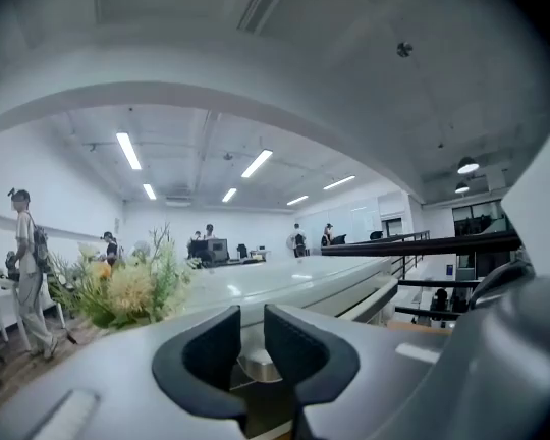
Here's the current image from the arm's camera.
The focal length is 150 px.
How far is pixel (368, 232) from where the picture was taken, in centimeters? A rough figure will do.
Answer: 550
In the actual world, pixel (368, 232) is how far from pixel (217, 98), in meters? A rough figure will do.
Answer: 6.18
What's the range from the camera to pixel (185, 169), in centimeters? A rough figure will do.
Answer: 430
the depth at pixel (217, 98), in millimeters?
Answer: 962
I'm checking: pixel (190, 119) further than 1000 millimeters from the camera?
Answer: Yep.
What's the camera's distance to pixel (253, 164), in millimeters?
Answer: 3498
